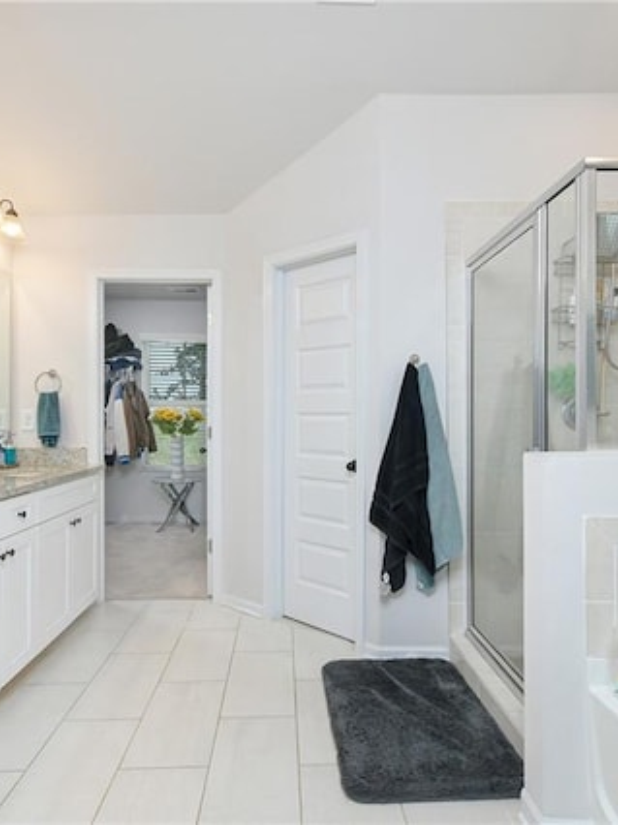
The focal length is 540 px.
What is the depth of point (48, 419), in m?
3.312
